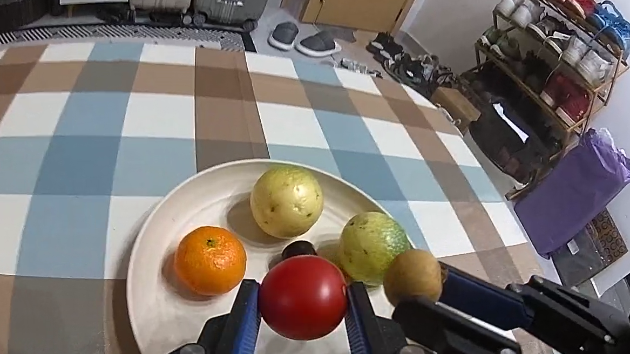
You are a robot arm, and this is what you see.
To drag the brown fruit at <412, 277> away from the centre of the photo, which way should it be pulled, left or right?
right
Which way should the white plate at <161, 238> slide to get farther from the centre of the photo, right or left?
left
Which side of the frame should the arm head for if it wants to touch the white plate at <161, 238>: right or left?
left
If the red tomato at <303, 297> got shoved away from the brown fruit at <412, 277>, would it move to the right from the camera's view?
no
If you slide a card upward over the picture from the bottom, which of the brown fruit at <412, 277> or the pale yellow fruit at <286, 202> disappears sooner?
the brown fruit
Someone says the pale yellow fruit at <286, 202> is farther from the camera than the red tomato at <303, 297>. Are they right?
yes
